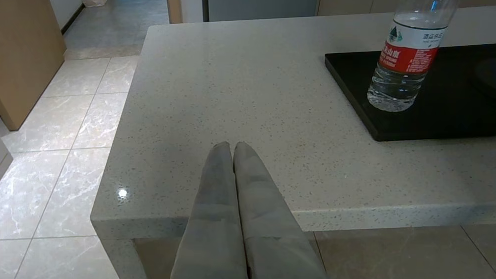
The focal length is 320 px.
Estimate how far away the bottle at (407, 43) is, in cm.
41.0
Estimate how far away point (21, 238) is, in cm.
140.9
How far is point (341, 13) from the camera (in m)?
1.82
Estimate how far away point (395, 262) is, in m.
1.21
